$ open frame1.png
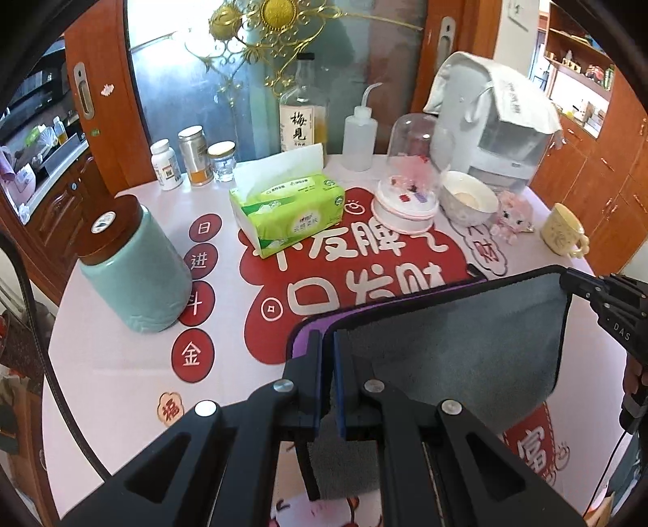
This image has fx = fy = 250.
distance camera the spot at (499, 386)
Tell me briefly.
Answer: Somewhere near 0.179 m.
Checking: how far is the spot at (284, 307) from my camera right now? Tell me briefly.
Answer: 0.282 m, roughly.
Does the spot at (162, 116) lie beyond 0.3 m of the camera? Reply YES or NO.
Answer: YES
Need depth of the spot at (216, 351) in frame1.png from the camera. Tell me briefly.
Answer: The camera is 0.246 m from the spot at (216, 351) in frame1.png.
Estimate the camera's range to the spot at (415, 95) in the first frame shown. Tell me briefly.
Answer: It's about 0.427 m away.
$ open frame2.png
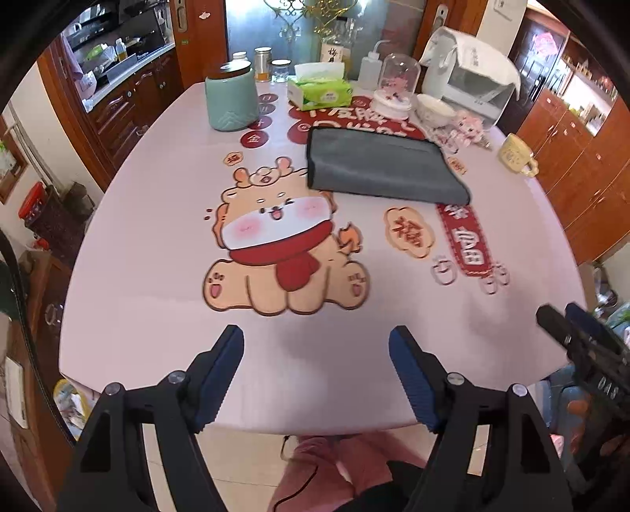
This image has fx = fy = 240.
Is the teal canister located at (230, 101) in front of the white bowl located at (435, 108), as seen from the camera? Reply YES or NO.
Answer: YES
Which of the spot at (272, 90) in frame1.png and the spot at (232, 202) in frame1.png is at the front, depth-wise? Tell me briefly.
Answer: I'd say the spot at (232, 202) in frame1.png.
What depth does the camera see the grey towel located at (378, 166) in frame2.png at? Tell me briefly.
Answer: Depth: 0.381 m.
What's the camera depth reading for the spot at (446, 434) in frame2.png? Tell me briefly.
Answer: It's about 0.050 m away.
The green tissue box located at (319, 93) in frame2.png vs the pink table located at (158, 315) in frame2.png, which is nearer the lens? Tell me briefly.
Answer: That would be the pink table.
